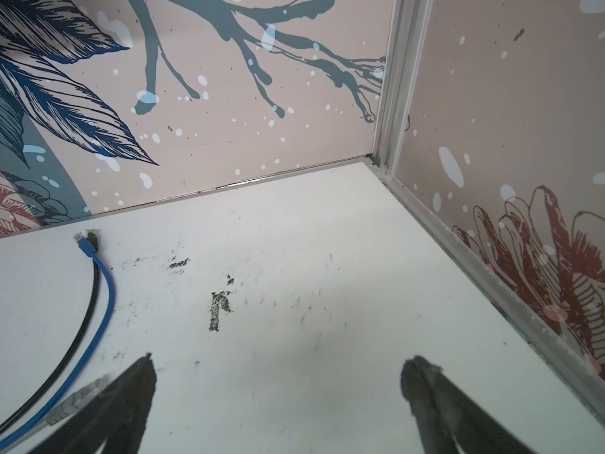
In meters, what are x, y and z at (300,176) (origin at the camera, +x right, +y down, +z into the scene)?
(-0.005, -0.088, 0.468)

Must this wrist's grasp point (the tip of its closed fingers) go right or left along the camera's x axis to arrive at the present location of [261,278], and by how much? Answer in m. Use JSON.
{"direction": "left", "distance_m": 0.043}

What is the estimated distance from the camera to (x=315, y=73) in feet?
1.38

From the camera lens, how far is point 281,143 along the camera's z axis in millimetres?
477

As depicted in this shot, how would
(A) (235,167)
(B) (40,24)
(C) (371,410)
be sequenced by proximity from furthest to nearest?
(A) (235,167) > (B) (40,24) > (C) (371,410)

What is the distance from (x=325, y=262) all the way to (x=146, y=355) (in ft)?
0.72

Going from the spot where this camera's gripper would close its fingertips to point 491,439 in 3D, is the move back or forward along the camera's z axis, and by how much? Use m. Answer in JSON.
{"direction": "back", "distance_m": 0.030}

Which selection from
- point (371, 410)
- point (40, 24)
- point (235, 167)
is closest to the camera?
point (371, 410)

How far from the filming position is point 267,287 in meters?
0.30

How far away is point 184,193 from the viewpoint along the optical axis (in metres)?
0.47

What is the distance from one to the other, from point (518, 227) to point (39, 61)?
0.64 m

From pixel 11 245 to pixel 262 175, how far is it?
0.42m

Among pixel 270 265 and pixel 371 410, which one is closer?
pixel 371 410

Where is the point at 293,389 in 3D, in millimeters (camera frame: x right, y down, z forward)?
(-9, 135, 229)

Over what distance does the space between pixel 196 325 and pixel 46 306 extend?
19.8 centimetres

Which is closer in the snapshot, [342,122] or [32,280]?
[32,280]

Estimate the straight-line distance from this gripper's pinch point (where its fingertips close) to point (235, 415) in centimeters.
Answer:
16.5

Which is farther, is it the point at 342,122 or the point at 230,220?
the point at 342,122

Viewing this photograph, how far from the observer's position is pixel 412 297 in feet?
0.96

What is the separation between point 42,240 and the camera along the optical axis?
366 mm

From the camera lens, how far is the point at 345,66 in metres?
0.43

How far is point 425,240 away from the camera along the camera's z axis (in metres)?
0.35

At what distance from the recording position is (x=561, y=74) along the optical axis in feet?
0.82

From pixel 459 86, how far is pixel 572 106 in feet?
0.43

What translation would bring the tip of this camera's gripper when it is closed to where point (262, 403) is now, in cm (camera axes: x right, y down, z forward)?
(-2.6, 9.5, 12.7)

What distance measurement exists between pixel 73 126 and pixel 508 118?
58.5 cm

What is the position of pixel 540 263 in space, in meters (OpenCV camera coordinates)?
(0.263, 0.038, 0.308)
